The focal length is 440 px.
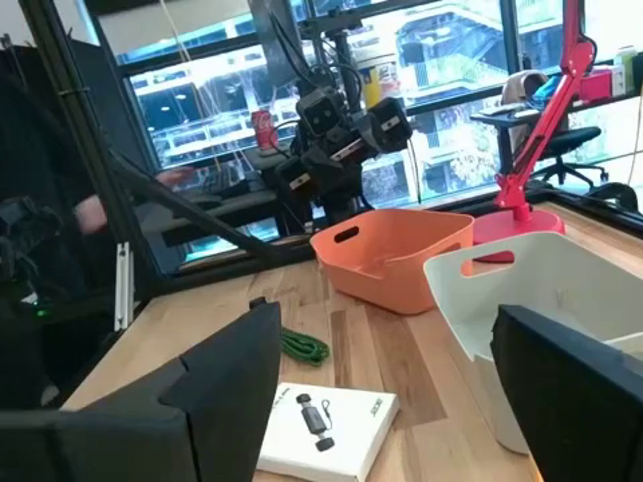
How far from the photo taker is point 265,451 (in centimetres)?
32.0

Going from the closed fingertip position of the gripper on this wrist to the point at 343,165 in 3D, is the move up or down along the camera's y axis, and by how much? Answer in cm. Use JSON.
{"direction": "up", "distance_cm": 12.0}

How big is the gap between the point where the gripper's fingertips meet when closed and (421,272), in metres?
0.362

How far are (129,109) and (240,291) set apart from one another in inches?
122.67

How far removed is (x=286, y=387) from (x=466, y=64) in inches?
139.42

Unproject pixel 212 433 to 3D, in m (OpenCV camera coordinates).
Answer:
(-0.016, 0.029, 0.067)

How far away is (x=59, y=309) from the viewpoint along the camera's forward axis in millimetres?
810

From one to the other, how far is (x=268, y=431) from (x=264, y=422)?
0.272 m

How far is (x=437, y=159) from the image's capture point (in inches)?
140.40

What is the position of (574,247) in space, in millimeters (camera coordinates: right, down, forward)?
(229, 5, 378)

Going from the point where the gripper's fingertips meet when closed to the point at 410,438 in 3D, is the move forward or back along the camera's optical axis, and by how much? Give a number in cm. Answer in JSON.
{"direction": "forward", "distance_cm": 20.3}

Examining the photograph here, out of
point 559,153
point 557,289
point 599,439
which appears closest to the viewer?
point 599,439

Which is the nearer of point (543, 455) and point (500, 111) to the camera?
point (543, 455)

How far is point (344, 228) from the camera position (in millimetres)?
634

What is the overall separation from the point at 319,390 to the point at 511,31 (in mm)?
3698

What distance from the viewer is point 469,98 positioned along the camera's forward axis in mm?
3414

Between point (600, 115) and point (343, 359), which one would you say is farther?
point (600, 115)

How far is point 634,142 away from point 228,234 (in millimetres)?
3676

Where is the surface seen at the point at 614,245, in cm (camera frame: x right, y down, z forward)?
(36.7, 0.6, 51.9)

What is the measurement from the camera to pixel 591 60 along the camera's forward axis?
0.591 m

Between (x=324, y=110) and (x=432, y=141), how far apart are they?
123.47 inches

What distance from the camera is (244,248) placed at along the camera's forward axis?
77.3 cm

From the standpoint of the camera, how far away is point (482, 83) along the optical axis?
339.5 cm

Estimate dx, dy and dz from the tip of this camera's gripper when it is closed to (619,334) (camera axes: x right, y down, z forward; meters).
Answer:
(0.217, 0.055, 0.217)

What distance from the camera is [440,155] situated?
11.664 ft

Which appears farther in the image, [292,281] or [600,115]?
[600,115]

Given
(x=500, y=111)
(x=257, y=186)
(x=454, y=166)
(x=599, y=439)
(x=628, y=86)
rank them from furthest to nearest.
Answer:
(x=454, y=166) > (x=500, y=111) > (x=628, y=86) > (x=257, y=186) > (x=599, y=439)
